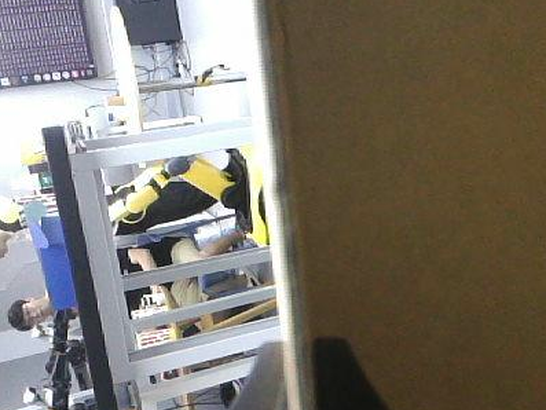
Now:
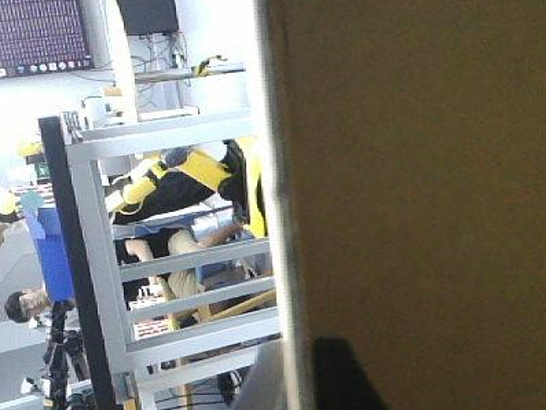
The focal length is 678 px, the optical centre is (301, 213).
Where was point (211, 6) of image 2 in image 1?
[213, 15]
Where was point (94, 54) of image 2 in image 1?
[97, 64]
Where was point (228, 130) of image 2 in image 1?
[231, 138]
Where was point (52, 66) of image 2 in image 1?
[56, 76]
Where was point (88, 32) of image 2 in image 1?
[92, 42]
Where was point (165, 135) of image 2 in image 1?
[168, 144]
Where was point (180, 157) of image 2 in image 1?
[183, 166]
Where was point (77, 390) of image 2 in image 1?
[80, 399]
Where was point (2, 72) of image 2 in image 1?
[6, 81]
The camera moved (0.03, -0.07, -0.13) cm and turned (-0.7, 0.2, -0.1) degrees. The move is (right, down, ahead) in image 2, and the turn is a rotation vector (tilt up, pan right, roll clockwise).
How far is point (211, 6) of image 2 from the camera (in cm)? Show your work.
In image 1: (213, 15)
Lens distortion: small
Without the rotation = (213, 15) rotated by (0.7, -0.2, 0.1) degrees = (211, 6)
Parallax in x = 211 - 211 = 0 px, too small to triangulate
Depth ≈ 456.5 cm
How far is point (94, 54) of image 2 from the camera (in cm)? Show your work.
In image 1: (97, 64)
Lens distortion: small
Without the rotation = (97, 64) rotated by (0.7, -0.2, 0.1) degrees = (94, 55)
Parallax in y = 55 - 54 = 1 px, too small to triangulate
Depth ≈ 504.9 cm
